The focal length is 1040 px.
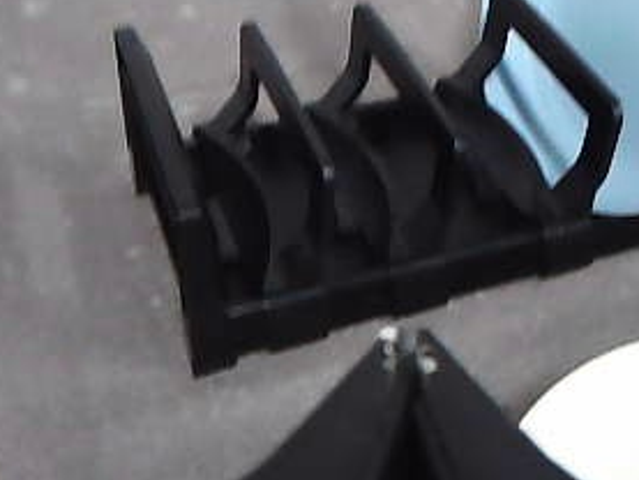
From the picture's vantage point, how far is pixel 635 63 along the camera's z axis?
44.5 cm

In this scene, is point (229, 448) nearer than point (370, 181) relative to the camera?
Yes

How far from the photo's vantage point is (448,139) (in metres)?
0.378

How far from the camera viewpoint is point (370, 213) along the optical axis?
43.1 cm

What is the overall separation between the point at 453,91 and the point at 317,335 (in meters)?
0.147

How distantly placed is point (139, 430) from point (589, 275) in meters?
0.189

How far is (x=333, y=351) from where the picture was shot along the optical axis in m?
0.403

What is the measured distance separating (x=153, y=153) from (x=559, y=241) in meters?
0.166

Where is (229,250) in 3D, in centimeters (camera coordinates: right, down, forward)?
(-3.5, 0.4, 41.7)

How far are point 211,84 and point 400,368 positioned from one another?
425mm

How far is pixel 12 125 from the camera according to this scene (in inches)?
19.71

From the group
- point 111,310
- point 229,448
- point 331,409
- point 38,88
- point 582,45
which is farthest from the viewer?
point 38,88

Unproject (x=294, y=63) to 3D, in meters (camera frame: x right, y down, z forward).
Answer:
(-0.013, -0.092, 0.544)

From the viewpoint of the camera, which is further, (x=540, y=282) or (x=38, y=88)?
(x=38, y=88)

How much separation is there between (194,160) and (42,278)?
76mm

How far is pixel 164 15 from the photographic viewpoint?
0.573 m

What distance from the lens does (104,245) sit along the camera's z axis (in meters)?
0.444

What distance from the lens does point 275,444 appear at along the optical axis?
0.374m

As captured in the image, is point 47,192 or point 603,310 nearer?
point 603,310

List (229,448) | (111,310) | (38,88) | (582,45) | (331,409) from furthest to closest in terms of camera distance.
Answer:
1. (38,88)
2. (582,45)
3. (111,310)
4. (229,448)
5. (331,409)

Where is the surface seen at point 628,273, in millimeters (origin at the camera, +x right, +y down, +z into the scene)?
(129, 14, 433)

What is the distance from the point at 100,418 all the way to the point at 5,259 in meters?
0.093

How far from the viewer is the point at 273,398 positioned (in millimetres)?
388
